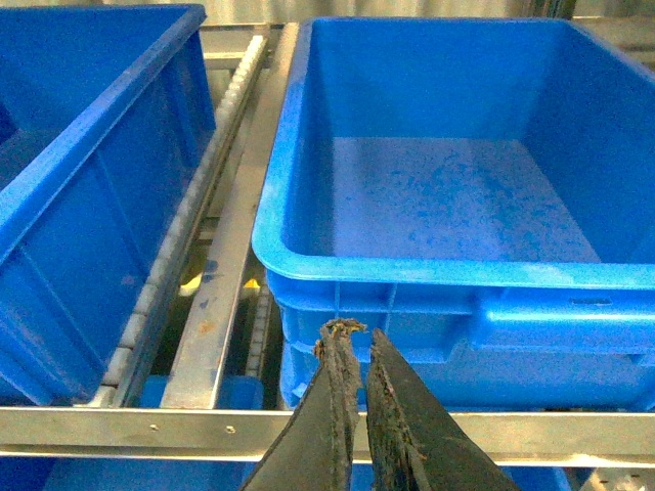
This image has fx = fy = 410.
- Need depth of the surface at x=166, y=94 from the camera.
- Relative to the camera, the surface at x=166, y=94 sits at a depth of 0.448 m.
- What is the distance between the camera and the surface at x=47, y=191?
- Along the camera's viewing axis, the surface at x=47, y=191 is 0.246 m out.
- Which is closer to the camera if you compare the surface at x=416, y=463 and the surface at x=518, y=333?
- Between the surface at x=416, y=463 and the surface at x=518, y=333, the one that comes first in depth is the surface at x=416, y=463.
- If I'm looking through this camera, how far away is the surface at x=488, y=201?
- From where the picture was taken, the surface at x=488, y=201 is about 0.505 m away.
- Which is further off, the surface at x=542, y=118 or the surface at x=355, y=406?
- Ranking the surface at x=542, y=118 and the surface at x=355, y=406 by depth, the farther comes out as the surface at x=542, y=118.
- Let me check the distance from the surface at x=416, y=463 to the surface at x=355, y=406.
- Measured in 3D, the distance from the surface at x=416, y=463 to the surface at x=355, y=406 is 0.015 m.
